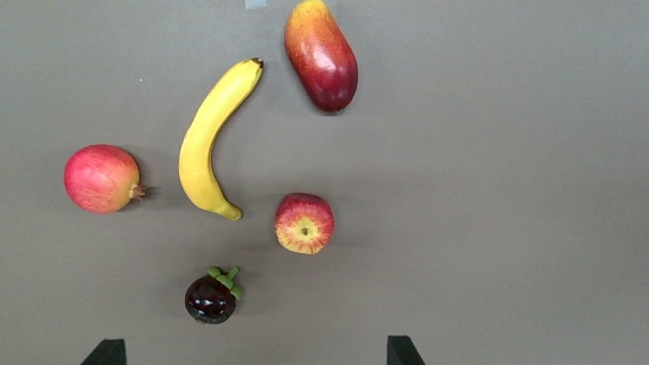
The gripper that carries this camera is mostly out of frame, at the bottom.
How big a vertical shift, in the gripper frame, aims the gripper at the banana @ (211, 140)?

7.7 cm up

Determine whether the gripper is lined up with the apple @ (303, 221) to a tolerance of 4.6 cm. Write 1 for yes and 0 for no.

1

is the fruit group @ (211, 300) on the gripper's right side
Write 1 for yes and 0 for no.

0

In the approach direction, what's the distance between the fingertips and the apple @ (303, 221)?

about 32.4 cm

Side offset from my fingertips to the banana @ (211, 140)?

7.7 cm to the left

what is distance of the banana @ (211, 140) to the camera

about 50.3 cm

